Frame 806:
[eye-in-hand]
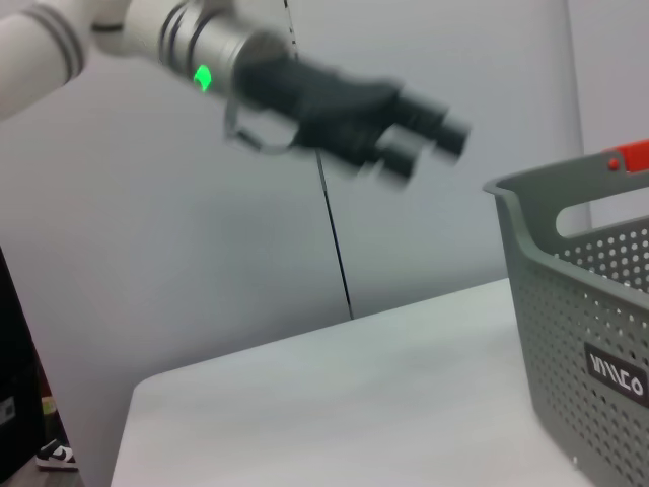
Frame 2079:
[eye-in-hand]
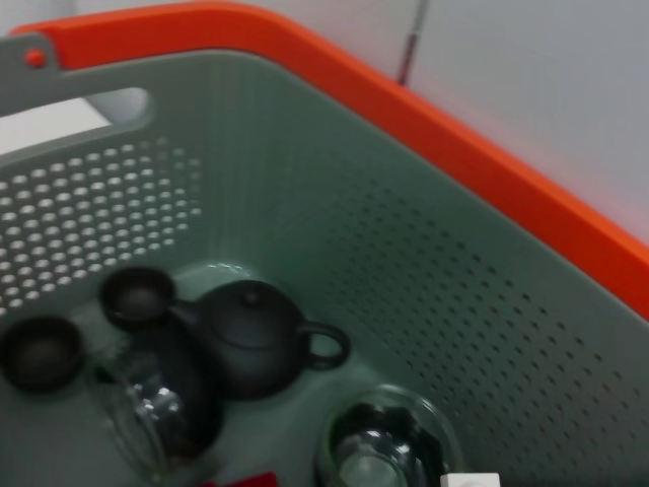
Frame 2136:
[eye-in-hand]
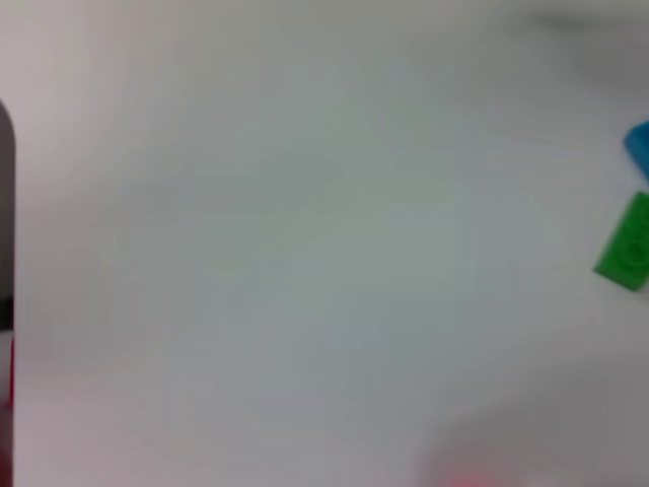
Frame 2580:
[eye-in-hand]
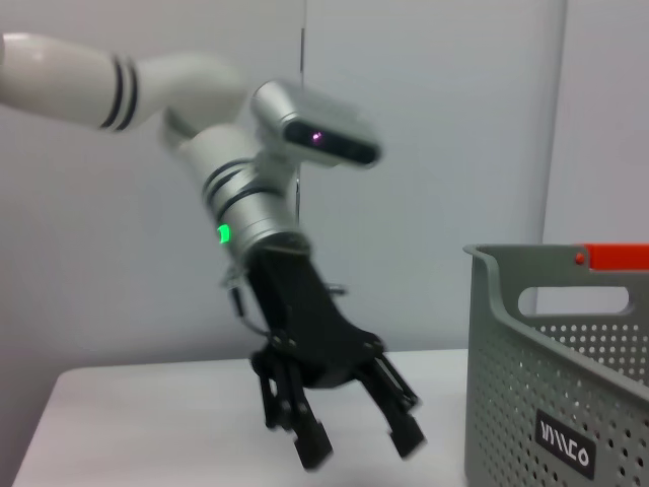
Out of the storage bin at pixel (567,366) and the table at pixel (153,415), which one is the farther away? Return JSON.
{"answer": "table"}
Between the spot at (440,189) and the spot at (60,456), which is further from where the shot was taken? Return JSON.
{"answer": "spot at (440,189)"}
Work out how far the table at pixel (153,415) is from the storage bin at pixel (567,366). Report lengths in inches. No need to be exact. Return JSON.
{"answer_in": 16}
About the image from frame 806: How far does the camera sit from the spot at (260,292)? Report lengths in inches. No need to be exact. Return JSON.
{"answer_in": 32}
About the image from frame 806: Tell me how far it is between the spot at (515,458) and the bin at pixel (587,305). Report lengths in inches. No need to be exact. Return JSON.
{"answer_in": 6}
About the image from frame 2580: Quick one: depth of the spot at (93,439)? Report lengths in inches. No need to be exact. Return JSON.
{"answer_in": 22}
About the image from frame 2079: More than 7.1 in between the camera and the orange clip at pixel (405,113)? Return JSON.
{"answer": true}
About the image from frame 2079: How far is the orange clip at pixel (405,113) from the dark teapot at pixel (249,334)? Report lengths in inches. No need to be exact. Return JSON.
{"answer_in": 6}
